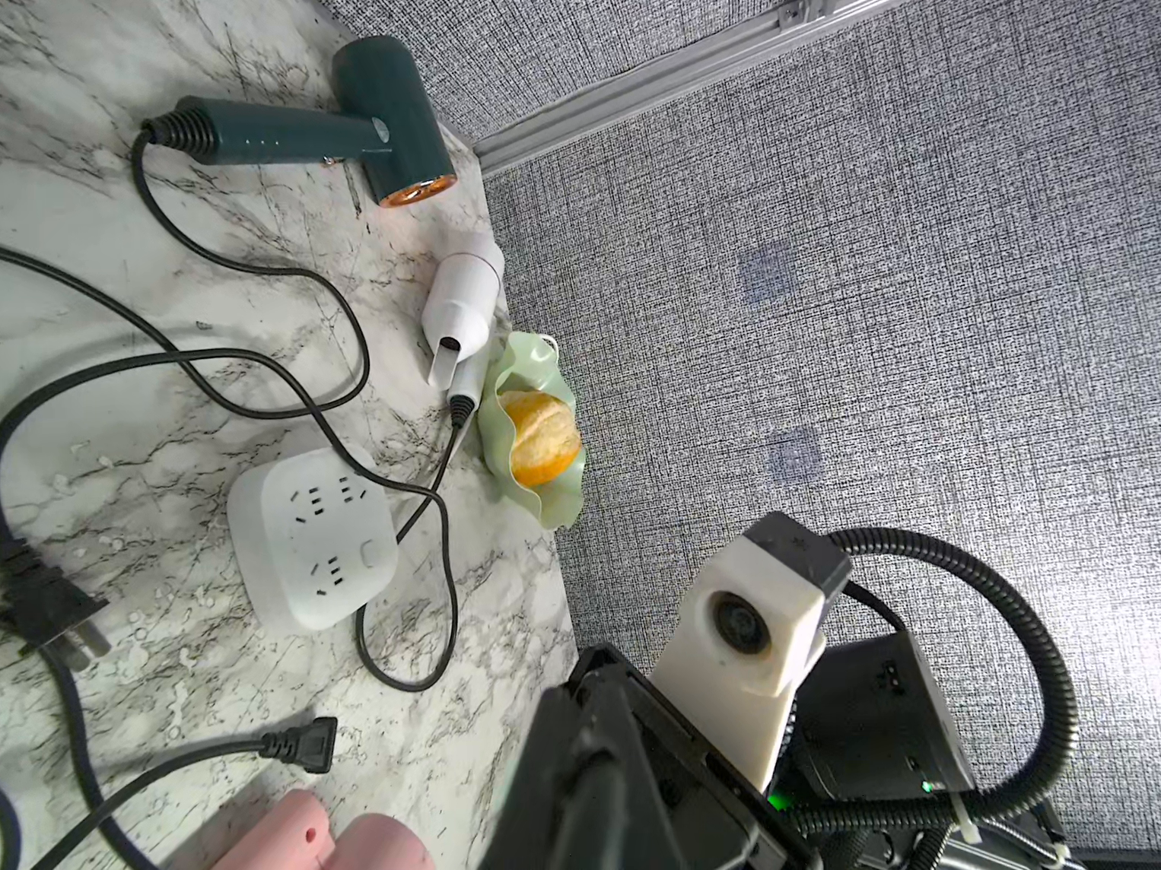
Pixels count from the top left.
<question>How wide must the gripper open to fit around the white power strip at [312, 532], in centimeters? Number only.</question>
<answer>9.6</answer>
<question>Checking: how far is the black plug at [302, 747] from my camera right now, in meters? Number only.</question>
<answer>0.281</answer>
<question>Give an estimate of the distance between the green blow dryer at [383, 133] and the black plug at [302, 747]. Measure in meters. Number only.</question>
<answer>0.408</answer>
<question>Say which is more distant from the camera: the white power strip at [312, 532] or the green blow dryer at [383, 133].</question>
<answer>green blow dryer</answer>
